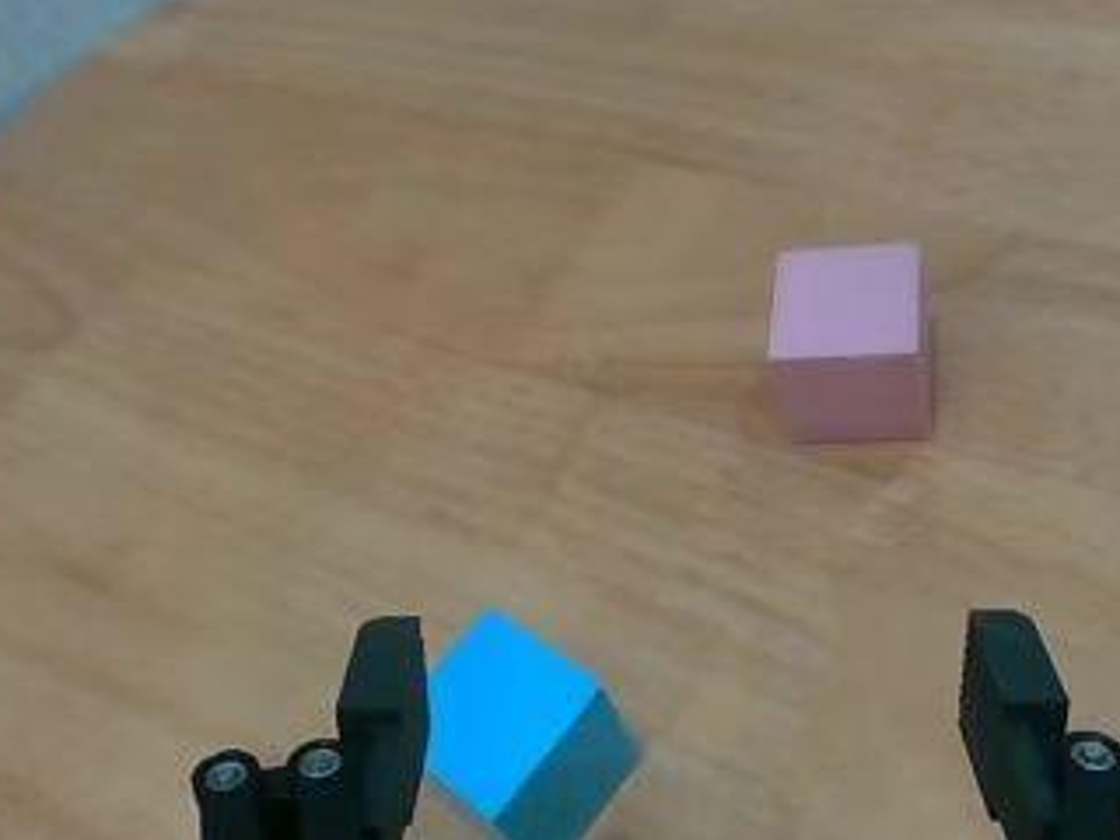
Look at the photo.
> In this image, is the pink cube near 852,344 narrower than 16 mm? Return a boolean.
False
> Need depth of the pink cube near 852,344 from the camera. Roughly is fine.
11 in.
